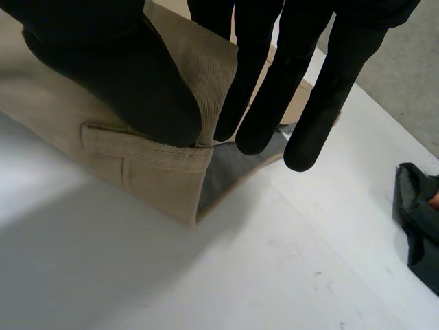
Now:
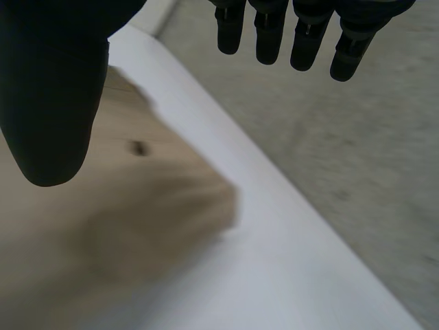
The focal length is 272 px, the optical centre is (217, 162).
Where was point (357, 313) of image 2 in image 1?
[372, 134]
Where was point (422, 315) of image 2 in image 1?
[432, 141]
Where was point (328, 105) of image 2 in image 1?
out of view
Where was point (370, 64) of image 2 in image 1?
out of view
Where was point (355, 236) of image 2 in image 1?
[373, 81]
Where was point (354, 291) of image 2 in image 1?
[371, 121]
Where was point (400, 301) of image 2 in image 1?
[412, 133]
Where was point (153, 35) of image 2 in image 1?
out of view
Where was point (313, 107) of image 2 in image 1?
out of view
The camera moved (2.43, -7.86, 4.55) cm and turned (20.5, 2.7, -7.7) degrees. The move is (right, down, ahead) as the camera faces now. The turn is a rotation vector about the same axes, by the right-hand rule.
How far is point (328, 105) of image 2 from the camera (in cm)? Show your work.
In image 1: out of view, so can't triangulate
Estimated depth: about 64.0 cm
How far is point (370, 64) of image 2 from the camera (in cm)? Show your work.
In image 1: out of view, so can't triangulate
Estimated depth: about 59.2 cm
